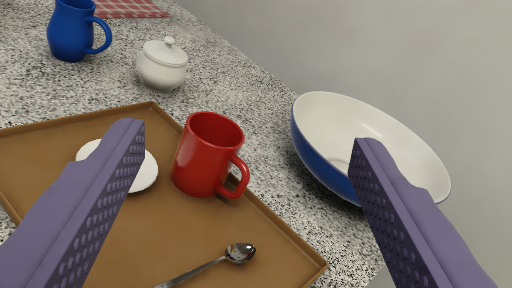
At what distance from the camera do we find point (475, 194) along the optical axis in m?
0.891

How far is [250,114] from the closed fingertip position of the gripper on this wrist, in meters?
0.654

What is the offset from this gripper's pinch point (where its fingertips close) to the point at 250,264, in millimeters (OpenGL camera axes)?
(-4, -145, -351)

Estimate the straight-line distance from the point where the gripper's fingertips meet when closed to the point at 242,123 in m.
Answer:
0.616

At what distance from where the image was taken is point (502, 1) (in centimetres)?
78.5

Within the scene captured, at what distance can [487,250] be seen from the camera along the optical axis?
35.52 inches

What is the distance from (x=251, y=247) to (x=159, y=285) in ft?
0.423

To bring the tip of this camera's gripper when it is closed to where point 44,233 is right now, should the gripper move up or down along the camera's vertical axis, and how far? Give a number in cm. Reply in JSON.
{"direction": "down", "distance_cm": 1.9}

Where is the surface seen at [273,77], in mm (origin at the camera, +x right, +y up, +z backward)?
(41, 156, -1000)

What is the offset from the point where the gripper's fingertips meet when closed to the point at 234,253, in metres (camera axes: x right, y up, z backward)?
(-0.024, -0.132, -0.351)

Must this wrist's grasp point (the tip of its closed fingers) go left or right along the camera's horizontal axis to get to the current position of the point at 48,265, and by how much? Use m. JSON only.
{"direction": "left", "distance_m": 0.040}

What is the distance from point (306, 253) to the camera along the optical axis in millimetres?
567

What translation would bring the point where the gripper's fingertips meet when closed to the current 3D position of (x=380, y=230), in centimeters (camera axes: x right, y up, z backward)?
(4.0, -2.5, 3.9)

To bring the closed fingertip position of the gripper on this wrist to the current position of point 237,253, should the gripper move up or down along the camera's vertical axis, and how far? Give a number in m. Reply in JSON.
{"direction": "down", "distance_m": 0.133}

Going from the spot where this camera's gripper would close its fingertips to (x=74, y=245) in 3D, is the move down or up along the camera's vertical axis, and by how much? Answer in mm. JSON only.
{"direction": "down", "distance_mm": 22}

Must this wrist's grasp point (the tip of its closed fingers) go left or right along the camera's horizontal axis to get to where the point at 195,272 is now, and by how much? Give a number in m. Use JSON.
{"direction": "left", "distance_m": 0.064}

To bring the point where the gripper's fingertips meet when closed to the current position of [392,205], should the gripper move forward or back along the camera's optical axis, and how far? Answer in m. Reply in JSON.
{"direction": "back", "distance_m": 0.045}

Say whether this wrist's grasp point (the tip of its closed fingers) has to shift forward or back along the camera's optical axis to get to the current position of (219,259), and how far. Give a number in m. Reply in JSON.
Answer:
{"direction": "forward", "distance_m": 0.321}
